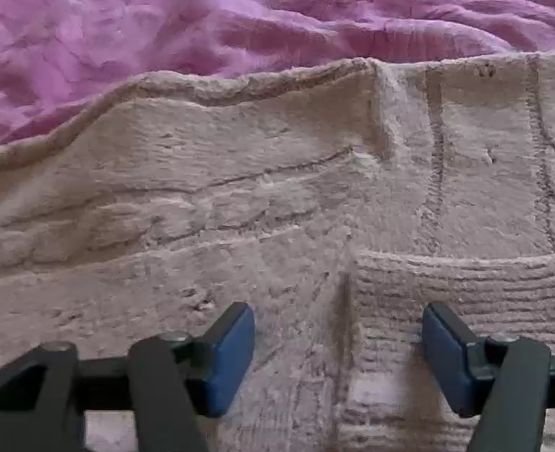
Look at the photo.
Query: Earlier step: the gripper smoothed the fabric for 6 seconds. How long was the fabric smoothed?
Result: The fabric was smoothed for 6 seconds.
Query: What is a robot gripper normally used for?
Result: Grasping and moving objects.
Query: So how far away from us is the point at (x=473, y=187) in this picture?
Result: roughly 20.7 centimetres
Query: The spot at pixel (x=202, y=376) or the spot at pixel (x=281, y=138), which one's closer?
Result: the spot at pixel (x=202, y=376)
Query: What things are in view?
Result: A greyish-beige ribbed fabric item, a purple-pink cloth, and two black and blue gripper fingers are in view.
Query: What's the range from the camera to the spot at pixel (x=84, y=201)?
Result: roughly 20.2 centimetres
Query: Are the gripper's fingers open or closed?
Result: The gripper's fingers are open.
